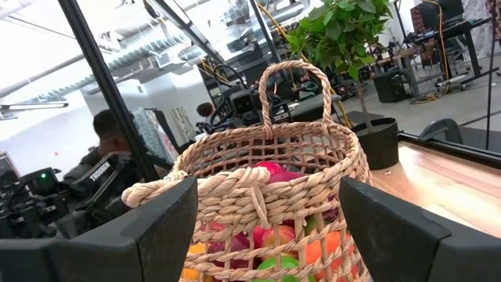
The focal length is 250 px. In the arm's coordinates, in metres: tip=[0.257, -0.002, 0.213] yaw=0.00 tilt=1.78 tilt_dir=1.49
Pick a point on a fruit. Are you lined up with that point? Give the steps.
Fruit: at (290, 262)
Spot straight below the gripper: below the picture
Offset right in the picture ≈ -0.012 m
Offset up in the picture ≈ 0.098 m
Picture right, in the arm's axes = (cos(yaw), sin(yaw)) = (cos(0.00), sin(0.00)) = (1.000, 0.000)
Picture up, in the arm's axes = (-sin(yaw), cos(yaw)) = (0.000, 1.000)
Move = offset right × picture right + offset up × picture up = -0.012 × (1.000, 0.000) + 0.098 × (0.000, 1.000) = (-0.012, 0.098) m
Target = tip + move = (0.257, -0.002) + (-0.012, 0.098) = (0.245, 0.096) m
Length of the move = √((-0.012)² + 0.098²) = 0.099 m
Lined up (within 0.02 m)? 0.099 ≥ 0.02, so no
